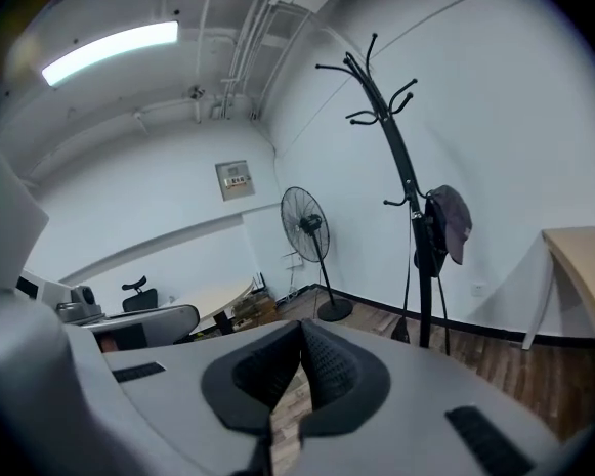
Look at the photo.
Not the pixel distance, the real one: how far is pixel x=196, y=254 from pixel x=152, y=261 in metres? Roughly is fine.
~0.7 m

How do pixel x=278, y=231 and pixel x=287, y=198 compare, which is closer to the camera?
pixel x=287, y=198

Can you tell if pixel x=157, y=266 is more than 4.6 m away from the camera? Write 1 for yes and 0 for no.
0

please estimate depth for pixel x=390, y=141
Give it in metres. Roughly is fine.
~0.5 m

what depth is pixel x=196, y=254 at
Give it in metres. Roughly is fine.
~2.2 m

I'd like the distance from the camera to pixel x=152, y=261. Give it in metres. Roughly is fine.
~1.8 m

